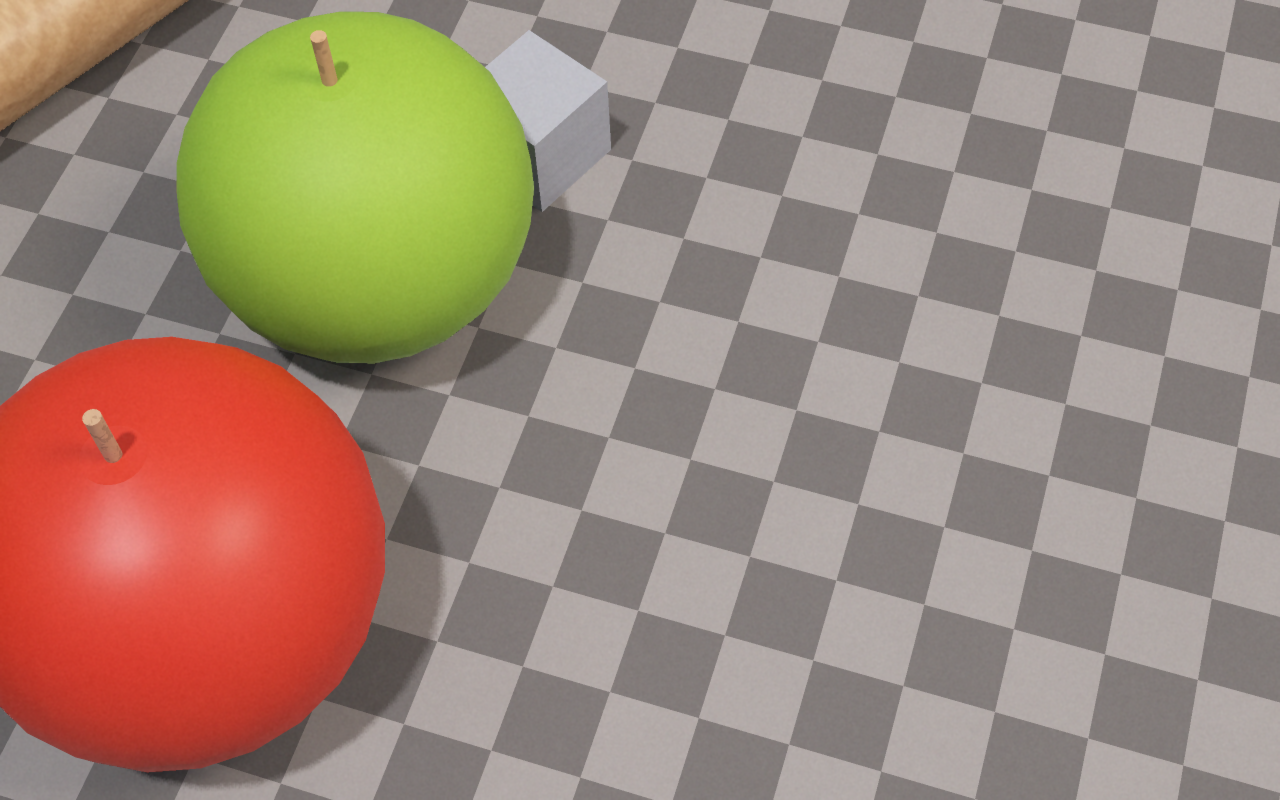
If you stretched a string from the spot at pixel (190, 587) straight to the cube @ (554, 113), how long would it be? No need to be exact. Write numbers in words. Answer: twelve centimetres
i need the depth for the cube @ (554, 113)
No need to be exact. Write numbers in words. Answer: thirty-two centimetres
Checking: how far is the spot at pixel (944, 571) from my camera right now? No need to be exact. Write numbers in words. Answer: thirty centimetres
